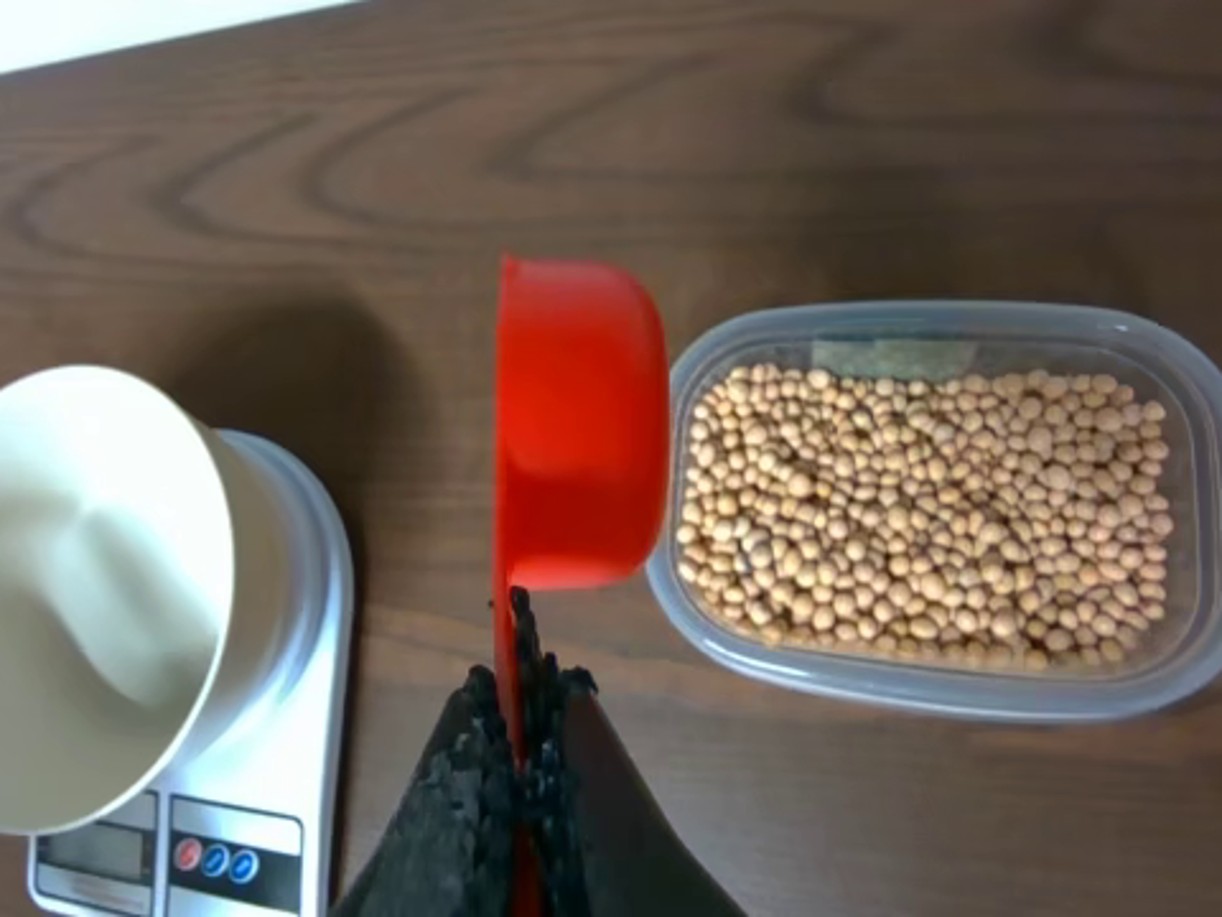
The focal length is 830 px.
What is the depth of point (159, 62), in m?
0.48
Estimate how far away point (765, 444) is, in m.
0.27
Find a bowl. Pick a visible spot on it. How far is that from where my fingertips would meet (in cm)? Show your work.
Where the fingertips would meet: at (497, 758), depth ≈ 9.5 cm
Bowl: at (1019, 334), depth ≈ 24.5 cm
Ahead = object depth - fingertip depth = 24.5 - 9.5 = 15.0 cm
Right of the fingertips ≈ 15.6 cm
Down from the fingertips ≈ -7.1 cm
Straight-line distance = √(ahead² + right² + down²) = √(15.0² + 15.6² + (-7.1)²) = 22.8 cm
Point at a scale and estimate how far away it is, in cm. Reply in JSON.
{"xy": [210, 849], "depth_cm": 34.7}
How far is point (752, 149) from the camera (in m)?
0.35
